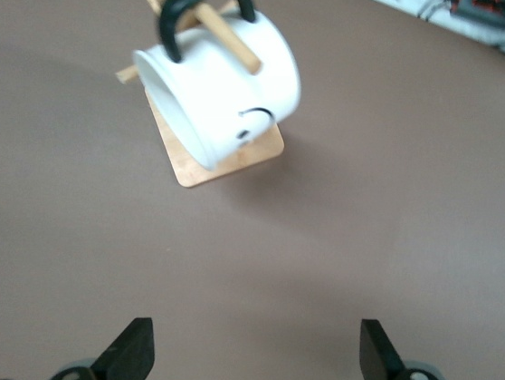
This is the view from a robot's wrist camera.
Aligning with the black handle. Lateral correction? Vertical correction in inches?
left: 2.0, then up: 6.6
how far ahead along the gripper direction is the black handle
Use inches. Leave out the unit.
1.7
